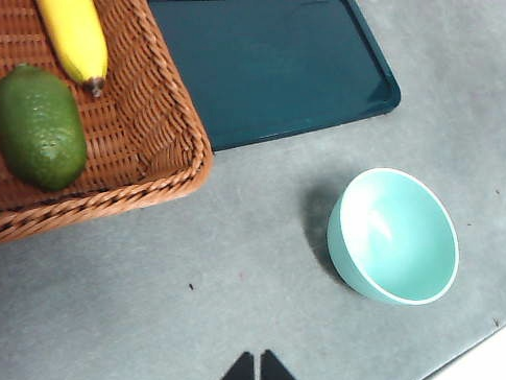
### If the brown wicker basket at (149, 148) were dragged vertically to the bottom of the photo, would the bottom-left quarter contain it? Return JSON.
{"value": "yes"}

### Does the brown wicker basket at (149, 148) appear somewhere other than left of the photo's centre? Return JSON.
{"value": "no"}

